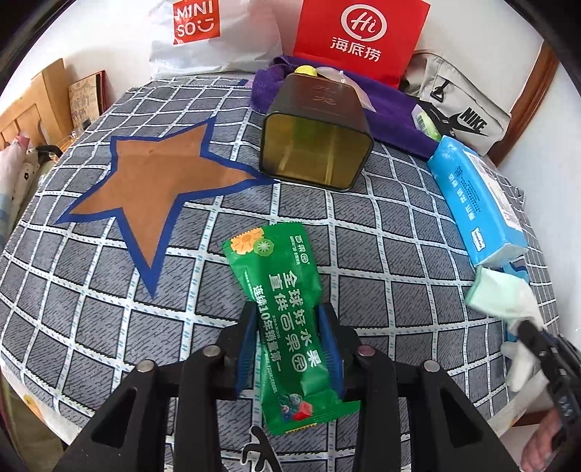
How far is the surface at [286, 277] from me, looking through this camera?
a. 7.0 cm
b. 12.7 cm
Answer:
b. 12.7 cm
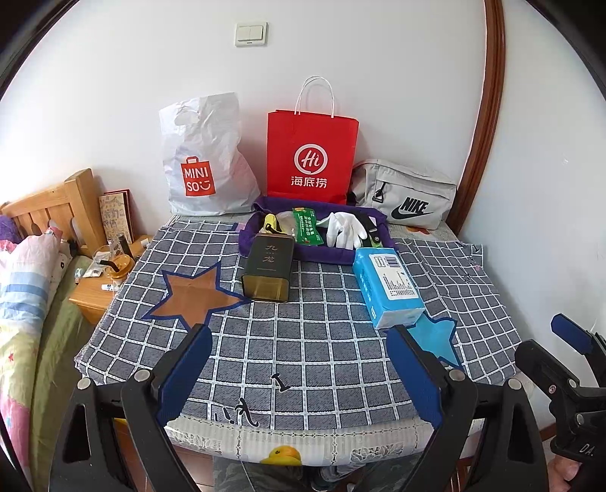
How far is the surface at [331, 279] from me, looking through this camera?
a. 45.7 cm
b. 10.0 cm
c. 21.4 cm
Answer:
a. 45.7 cm
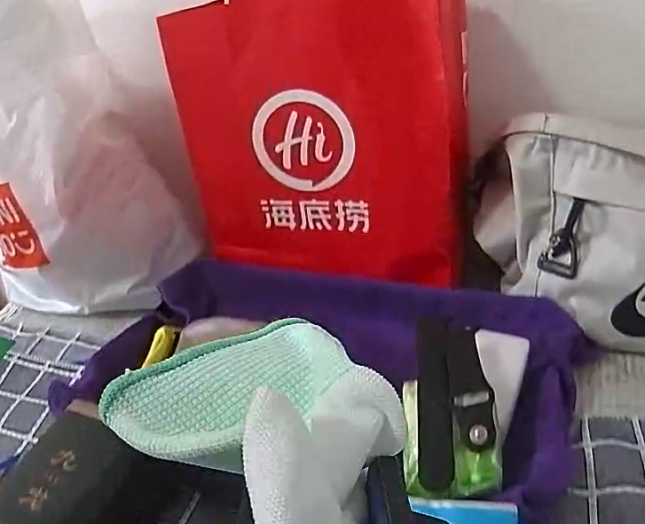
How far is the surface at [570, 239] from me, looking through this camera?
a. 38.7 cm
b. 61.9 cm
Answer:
a. 38.7 cm
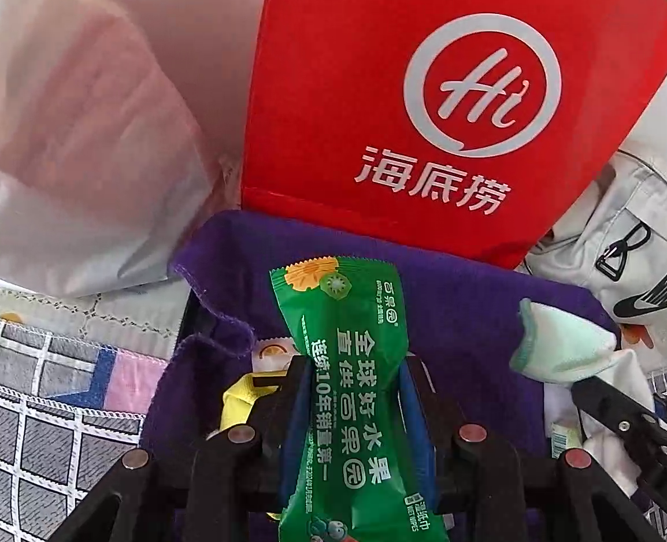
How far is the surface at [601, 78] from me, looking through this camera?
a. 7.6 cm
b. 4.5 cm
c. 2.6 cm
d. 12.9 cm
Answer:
d. 12.9 cm
